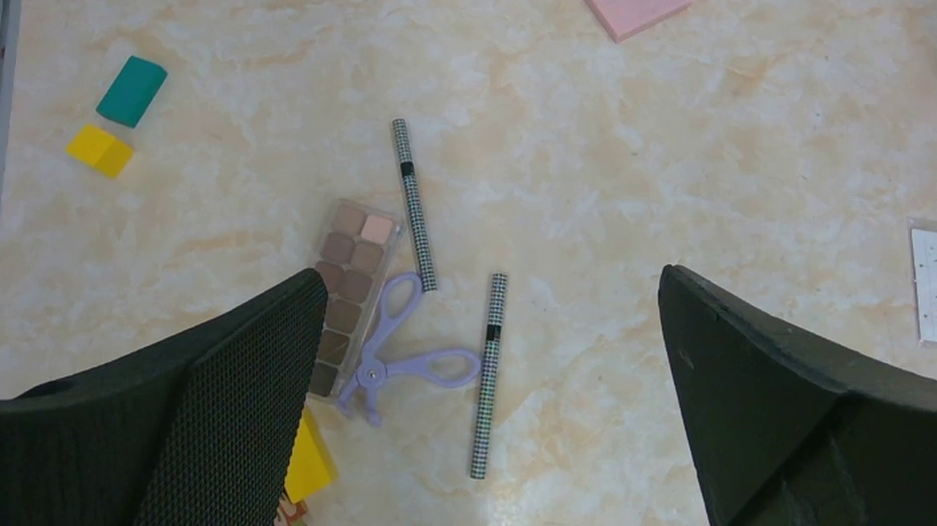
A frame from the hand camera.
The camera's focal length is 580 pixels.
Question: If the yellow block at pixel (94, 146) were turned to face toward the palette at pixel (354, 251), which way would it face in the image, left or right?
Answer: Right.

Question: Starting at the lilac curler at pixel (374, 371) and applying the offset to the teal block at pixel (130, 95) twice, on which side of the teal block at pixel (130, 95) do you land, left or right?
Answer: Left.

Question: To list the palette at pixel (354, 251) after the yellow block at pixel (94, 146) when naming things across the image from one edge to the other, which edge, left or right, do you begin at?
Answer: Left.

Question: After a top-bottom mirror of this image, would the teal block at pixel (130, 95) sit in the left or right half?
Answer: Left.

